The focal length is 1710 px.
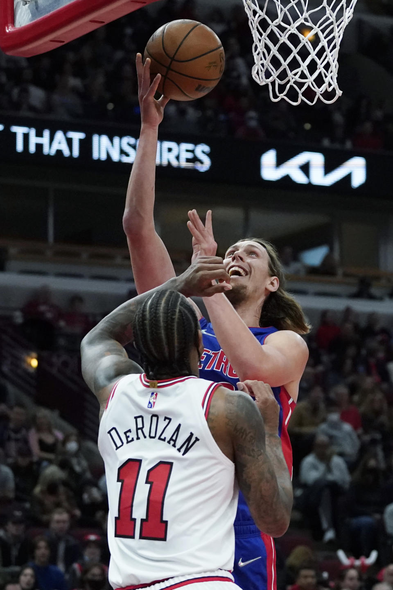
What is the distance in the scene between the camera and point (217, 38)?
810 centimetres

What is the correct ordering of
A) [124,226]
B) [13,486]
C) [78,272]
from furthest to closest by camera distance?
[78,272] → [13,486] → [124,226]

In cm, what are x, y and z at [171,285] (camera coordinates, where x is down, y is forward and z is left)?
(-3, 565, 8)

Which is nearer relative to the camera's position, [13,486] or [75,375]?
[13,486]

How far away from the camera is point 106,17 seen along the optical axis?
7.64 meters

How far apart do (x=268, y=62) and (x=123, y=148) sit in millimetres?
15699

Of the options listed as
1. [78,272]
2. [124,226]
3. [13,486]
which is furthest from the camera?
[78,272]

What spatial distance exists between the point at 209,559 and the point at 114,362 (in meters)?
1.01

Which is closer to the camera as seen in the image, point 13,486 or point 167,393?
point 167,393

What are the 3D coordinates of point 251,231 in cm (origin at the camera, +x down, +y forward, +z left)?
(-123, 3306, -106)

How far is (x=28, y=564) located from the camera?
50.0 feet

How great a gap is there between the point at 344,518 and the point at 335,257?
43.9 feet

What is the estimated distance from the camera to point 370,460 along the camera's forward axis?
20.6 m

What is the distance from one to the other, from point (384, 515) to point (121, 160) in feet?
23.7

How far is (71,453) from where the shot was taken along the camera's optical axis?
1938 cm

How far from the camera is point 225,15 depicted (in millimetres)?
34119

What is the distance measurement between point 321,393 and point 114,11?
48.9ft

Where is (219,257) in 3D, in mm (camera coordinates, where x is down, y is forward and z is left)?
(-125, 5703, -76)

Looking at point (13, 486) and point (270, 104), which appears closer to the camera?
point (13, 486)

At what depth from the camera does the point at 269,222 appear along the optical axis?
33.4 metres

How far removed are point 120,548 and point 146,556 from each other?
0.54 ft

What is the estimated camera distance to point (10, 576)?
15195 millimetres

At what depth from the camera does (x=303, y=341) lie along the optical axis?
7.22 meters
